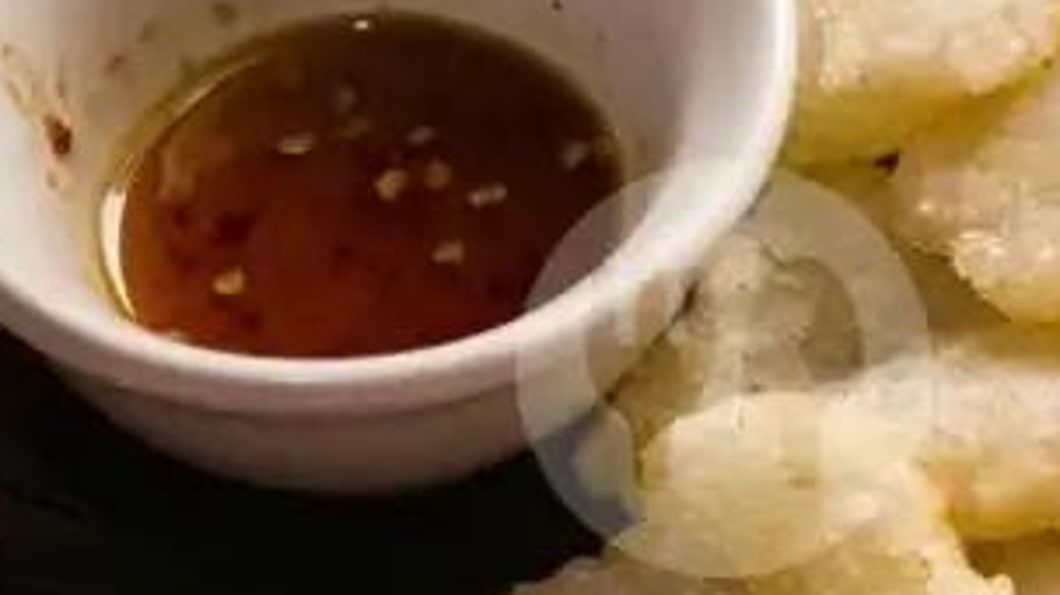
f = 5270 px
Question: From the camera, how far is the dipping sauce? Reply in plain English.
Answer: Around 50.4 centimeters.

Question: Point (592, 309) is how far from the camera? Reply in plain English.
Answer: It's roughly 45.2 centimeters from the lens.

Question: Could you estimate how far point (554, 502) is from the camera? Reply in plain English.
Answer: 47.5 centimeters from the camera.

Question: What is the depth value of point (442, 512)? Reply in plain English.
Answer: I'd estimate 47.7 centimeters.

Question: How far apart, point to point, are the dipping sauce near (355, 190) and point (54, 593)? Reply in plain English.
Answer: Best guess: 5.5 centimeters.

Question: what depth is point (54, 593) at
Reply in plain English.
Answer: 47.2 centimeters, roughly.

